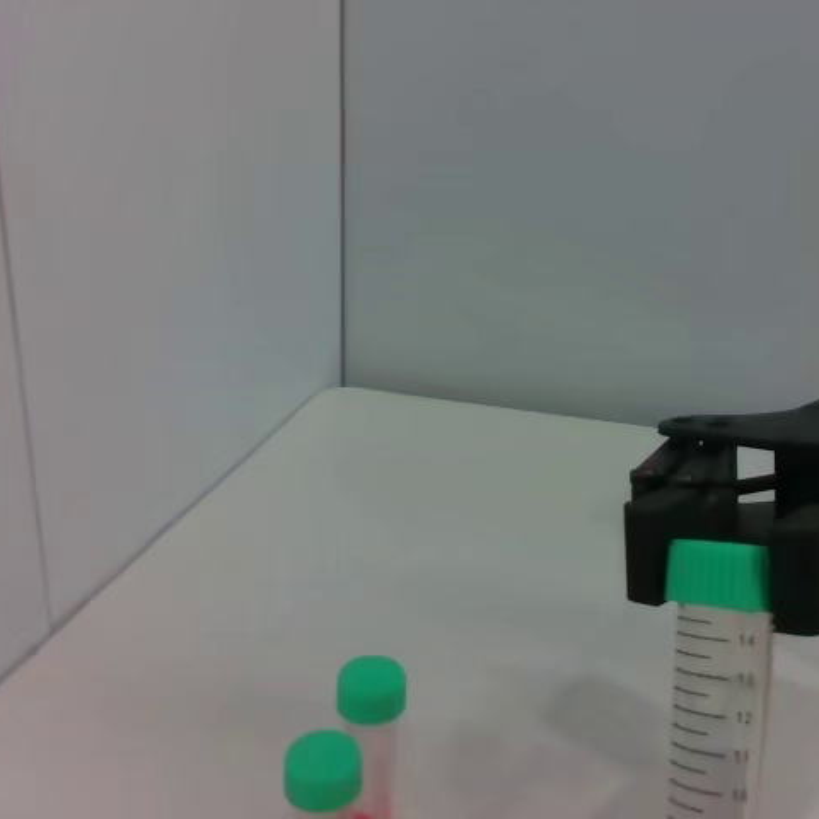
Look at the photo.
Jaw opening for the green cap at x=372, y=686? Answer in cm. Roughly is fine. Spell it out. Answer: Two centimetres.
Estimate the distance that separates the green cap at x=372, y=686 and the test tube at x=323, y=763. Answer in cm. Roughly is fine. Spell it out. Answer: Three centimetres.
